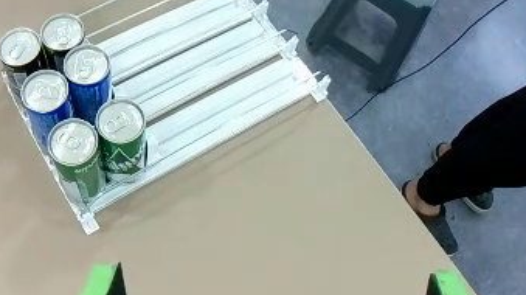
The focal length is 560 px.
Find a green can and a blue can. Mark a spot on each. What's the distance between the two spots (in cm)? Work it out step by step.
Green can: pixel (120, 120), depth ≈ 56.5 cm
Blue can: pixel (86, 64), depth ≈ 58.4 cm
Offset in the image plane ≈ 7.5 cm
Depth offset = 58.4 - 56.5 = 1.9 cm
Distance = sqrt(offset in the image plane^2 + depth offset^2) = sqrt(7.5^2 + 1.9^2) = 7.7 cm
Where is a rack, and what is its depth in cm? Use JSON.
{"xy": [210, 69], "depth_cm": 76.8}
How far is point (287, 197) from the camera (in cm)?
71.1
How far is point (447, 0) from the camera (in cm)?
216.7
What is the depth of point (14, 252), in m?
0.62
